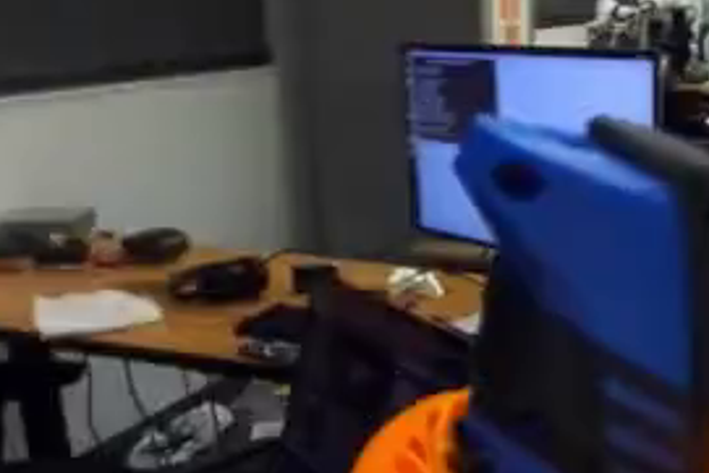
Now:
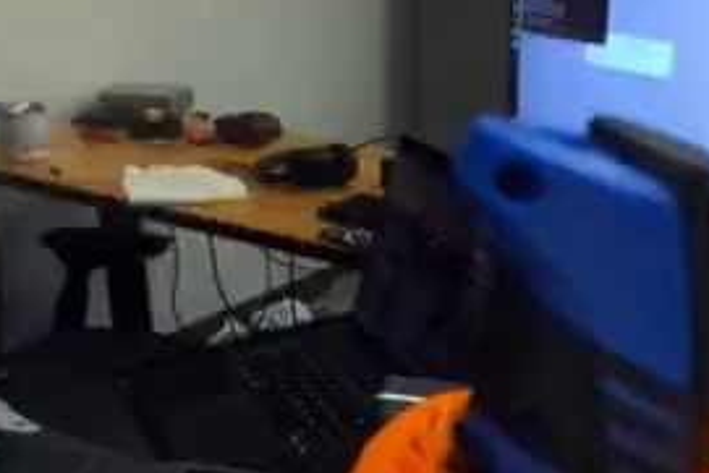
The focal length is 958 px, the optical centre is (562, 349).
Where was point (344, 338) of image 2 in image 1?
[275, 467]
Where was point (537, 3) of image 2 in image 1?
[430, 113]
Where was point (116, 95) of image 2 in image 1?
[16, 222]
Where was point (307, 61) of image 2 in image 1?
[207, 167]
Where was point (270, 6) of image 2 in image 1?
[166, 118]
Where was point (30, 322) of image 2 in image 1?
out of view
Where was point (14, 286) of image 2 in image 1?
out of view
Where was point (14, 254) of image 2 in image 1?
out of view
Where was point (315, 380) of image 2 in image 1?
out of view
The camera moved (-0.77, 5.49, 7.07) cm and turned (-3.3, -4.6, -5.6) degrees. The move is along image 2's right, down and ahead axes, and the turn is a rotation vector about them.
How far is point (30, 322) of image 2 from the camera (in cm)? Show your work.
In image 1: out of view, so can't triangulate
Estimated depth ≈ 210.4 cm
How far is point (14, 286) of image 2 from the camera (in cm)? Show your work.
In image 1: out of view, so can't triangulate
Estimated depth ≈ 205.3 cm
